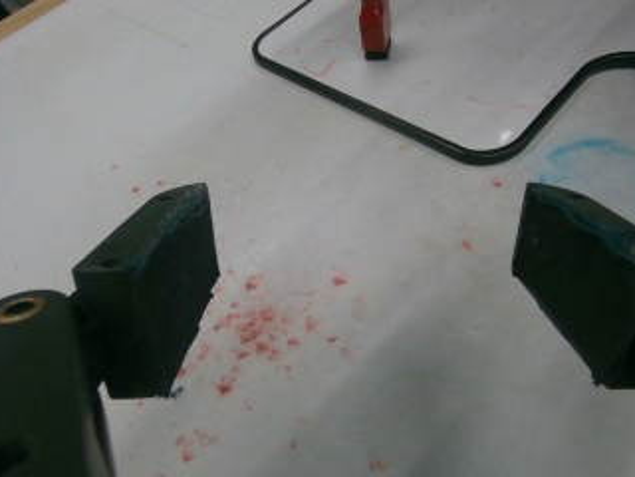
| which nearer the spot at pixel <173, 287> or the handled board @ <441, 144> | the spot at pixel <173, 287> |
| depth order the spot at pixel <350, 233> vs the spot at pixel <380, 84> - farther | the spot at pixel <380, 84> |
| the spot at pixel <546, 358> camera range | 120 mm |
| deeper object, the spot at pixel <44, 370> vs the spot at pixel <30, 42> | the spot at pixel <30, 42> |
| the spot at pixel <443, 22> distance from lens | 210 mm |
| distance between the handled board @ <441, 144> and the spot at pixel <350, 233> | 52 mm |
